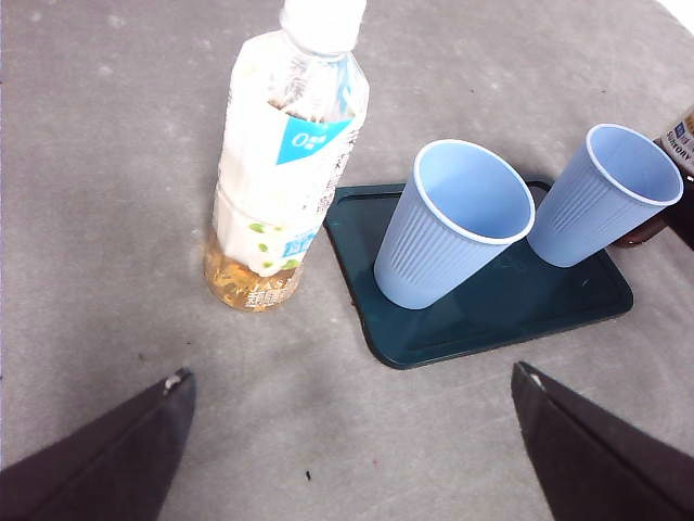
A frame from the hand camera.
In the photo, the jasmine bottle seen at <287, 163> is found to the left of the gripper.
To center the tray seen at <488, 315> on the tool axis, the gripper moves 104 mm to the right and 105 mm down.
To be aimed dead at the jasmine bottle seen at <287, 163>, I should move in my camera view up.
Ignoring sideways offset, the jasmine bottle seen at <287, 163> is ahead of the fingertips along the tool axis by 117 mm.
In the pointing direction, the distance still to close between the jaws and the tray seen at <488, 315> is 245 mm.
